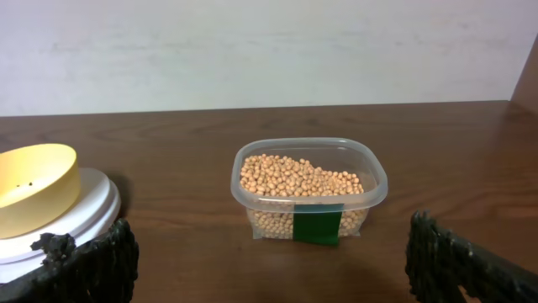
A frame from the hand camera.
[request] Moving sideways at a steady speed, the white scale @ x=87, y=220 would exit the picture quickest by heading which way, left or right?
[reply] left
[request] For the pale yellow bowl @ x=39, y=178 to come early in a sideways sweep across the picture, which side should the sweep start on, right or left?
[reply] left
